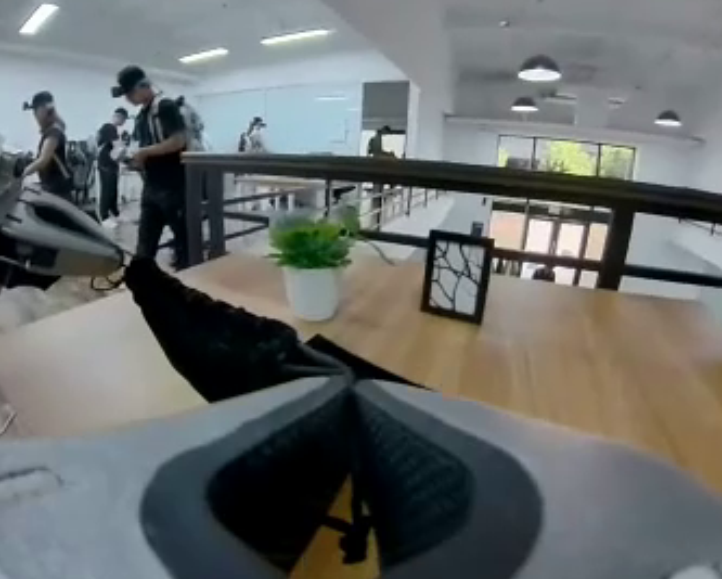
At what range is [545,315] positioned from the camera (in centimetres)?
59.4

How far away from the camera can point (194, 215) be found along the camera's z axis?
4.256 feet

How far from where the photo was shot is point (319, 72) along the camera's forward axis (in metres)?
4.686

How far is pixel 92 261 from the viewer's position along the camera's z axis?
220 millimetres

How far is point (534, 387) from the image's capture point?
40.9 centimetres

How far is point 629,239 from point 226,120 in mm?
6330

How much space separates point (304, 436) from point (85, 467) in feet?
0.178

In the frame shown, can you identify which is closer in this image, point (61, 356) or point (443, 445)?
point (443, 445)

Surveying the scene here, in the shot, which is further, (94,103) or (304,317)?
(94,103)

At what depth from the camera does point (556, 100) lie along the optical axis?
194.04 inches

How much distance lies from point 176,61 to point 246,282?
263.37 inches

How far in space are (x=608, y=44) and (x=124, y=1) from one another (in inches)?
283.65

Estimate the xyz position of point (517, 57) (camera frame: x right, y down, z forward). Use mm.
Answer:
(2755, -3809, 4397)

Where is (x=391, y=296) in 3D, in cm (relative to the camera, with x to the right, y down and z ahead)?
(6.1, 1.4, 66.2)

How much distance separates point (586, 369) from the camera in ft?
1.427

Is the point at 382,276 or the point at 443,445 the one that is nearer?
the point at 443,445

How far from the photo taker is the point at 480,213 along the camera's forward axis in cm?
623.0
